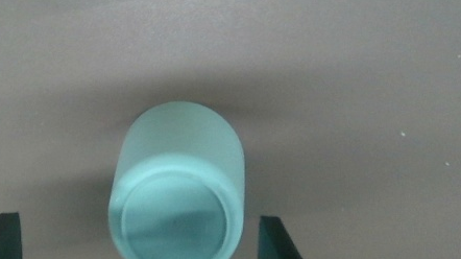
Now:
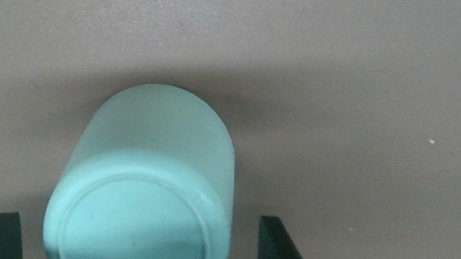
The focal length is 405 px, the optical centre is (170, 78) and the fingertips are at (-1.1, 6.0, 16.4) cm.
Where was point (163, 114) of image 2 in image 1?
[188, 126]
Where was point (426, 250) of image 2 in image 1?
[408, 224]
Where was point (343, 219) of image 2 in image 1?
[337, 200]
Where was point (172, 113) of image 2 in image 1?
[195, 125]
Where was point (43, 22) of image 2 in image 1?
[82, 57]
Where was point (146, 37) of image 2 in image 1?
[167, 64]
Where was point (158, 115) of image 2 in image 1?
[184, 127]
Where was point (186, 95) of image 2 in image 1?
[204, 110]
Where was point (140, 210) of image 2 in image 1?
[179, 197]
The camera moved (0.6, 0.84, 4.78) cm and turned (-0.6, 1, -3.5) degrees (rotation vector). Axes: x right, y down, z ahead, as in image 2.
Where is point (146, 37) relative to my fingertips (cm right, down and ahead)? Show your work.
Same point in image 1: (167, 64)
Lens distortion: small
Without the rotation = (167, 64) rotated by (0.6, -1, 3.5) degrees = (161, 59)
Shift in y = 59 − 37 = 22 px
Pixels from centre = 59 − 78 = -19 px
Depth = (focal length × move down − pixels from centre × move ahead) ÷ shift = (405 × 0.84 − (-19) × 4.78) ÷ 22 = (340.2 − (-90.82)) ÷ 22 = 431.02 ÷ 22 = 19.6 cm
Right of the camera = (x − centre x) × depth ÷ focal length = (146 − 170) × 19.6 ÷ 405 = -1.2 cm
Down from the camera = (y − centre y) × depth ÷ focal length = (37 − 78) × 19.6 ÷ 405 = -2.0 cm
From the fingertips = (right, down, depth) − fingertips = (-1.2, -2.0, 19.6) − (-1.1, 6.0, 16.4) = (-0.1, -8.0, 3.2) cm
Is that point where the fingertips would close? no
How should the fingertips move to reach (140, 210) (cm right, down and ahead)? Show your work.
Same point in image 1: (179, 197)
Lens distortion: small
Without the rotation = (179, 197) rotated by (0.6, -1, 3.5) degrees = (165, 193)
Shift in x = 165 − 140 = 25 px
Pixels from centre = 165 − 170 = -5 px
Depth = (focal length × move right − pixels from centre × move ahead) ÷ shift = (405 × 0.6 − (-5) × 4.78) ÷ 25 = (243 − (-23.9)) ÷ 25 = 266.9 ÷ 25 = 10.7 cm
Right of the camera = (x − centre x) × depth ÷ focal length = (140 − 170) × 10.7 ÷ 405 = -0.8 cm
Down from the camera = (y − centre y) × depth ÷ focal length = (210 − 78) × 10.7 ÷ 405 = 3.5 cm
From the fingertips = (right, down, depth) − fingertips = (-0.8, 3.5, 10.7) − (-1.1, 6.0, 16.4) = (0.3, -2.5, -5.7) cm
Is that point where the fingertips would close? no
